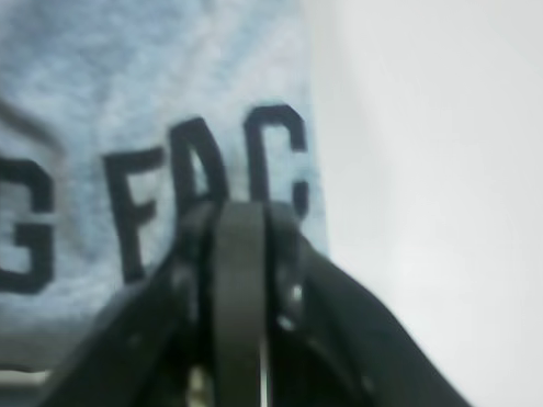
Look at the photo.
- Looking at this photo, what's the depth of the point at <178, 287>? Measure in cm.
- Around 9.2cm.
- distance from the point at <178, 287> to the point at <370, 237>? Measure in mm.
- Around 99mm.
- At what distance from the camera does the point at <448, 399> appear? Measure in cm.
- Around 6.8cm.
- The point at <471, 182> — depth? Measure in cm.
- Around 18.8cm.
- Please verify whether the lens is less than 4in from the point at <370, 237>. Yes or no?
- No.
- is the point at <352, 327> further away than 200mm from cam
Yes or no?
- No.
